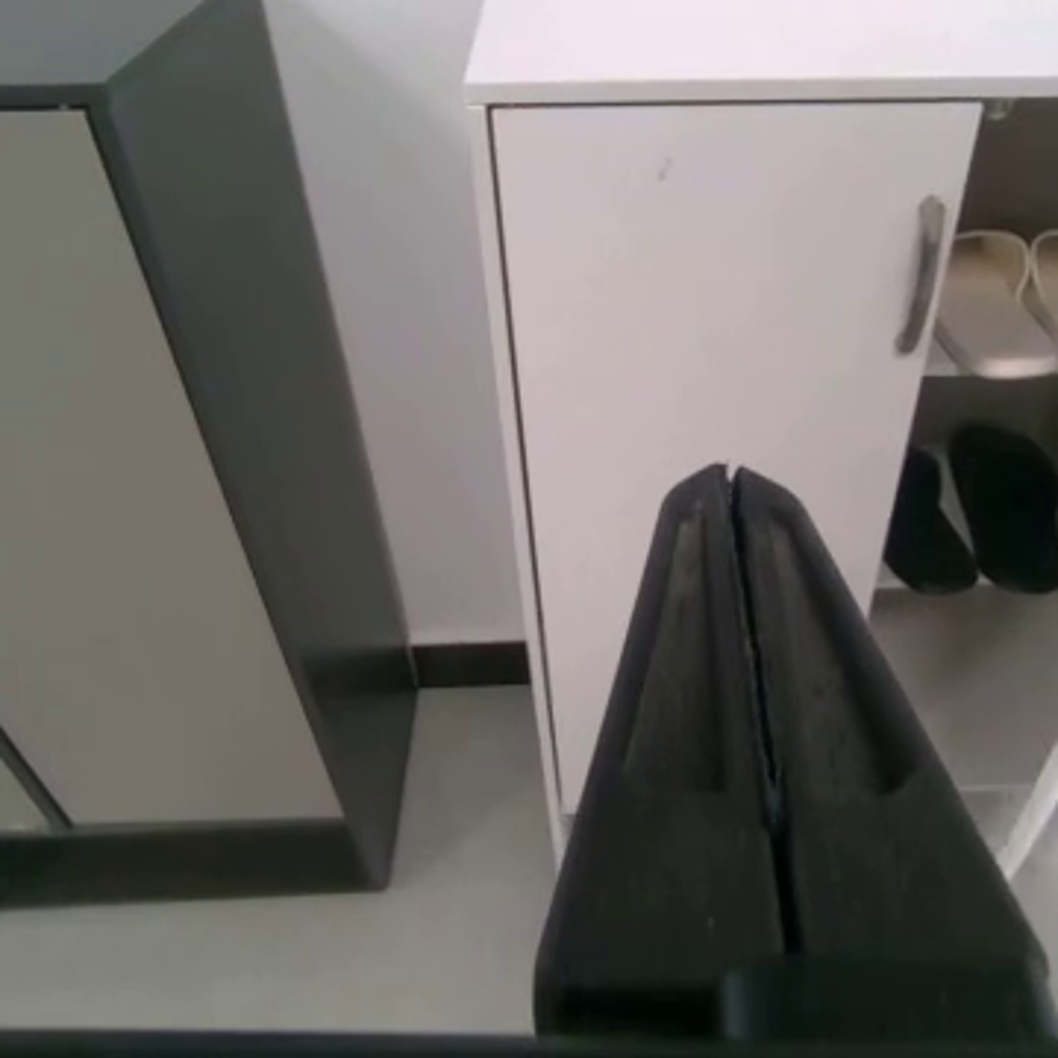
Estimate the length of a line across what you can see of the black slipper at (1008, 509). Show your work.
Physical size ≈ 7.9 cm
Edges: (965, 509), (1056, 509)
Size in pixels = 1056 - 965 = 91 px
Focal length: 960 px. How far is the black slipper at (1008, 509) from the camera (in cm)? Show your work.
Depth = focal length * physical size / size in pixels = 960 * 7.9 / 91 = 83.3 cm
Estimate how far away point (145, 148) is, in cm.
50.1
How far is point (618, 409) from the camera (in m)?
0.594
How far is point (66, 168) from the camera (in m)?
0.479
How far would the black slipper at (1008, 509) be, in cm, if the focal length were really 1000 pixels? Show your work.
Depth = focal length * physical size / size in pixels = 1000 * 7.9 / 91 = 86.8 cm
